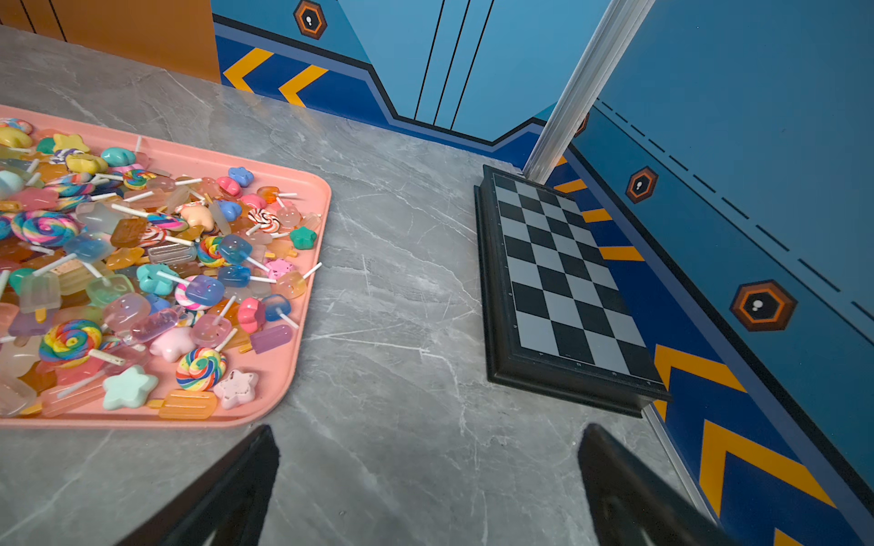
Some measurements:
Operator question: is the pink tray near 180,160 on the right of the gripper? no
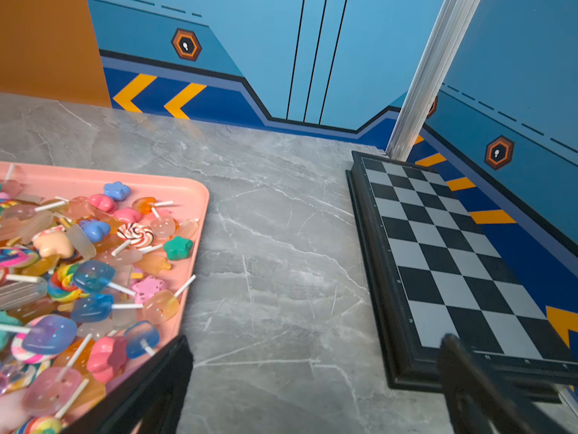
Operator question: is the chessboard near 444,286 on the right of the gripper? yes
